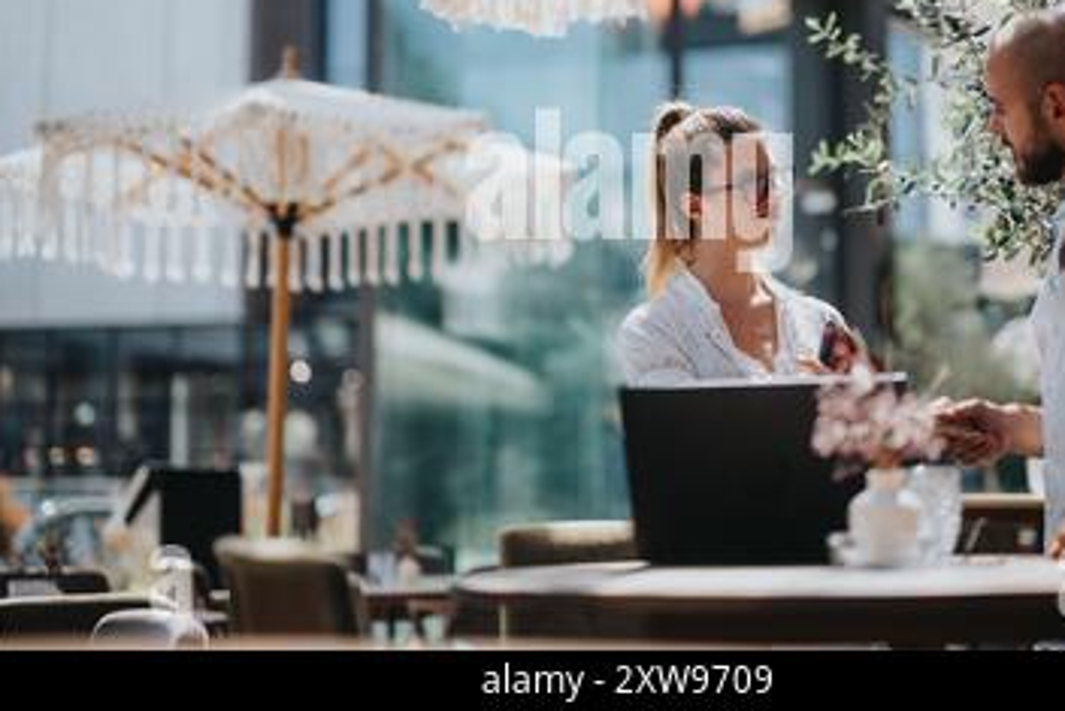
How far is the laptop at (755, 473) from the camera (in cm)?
221.5
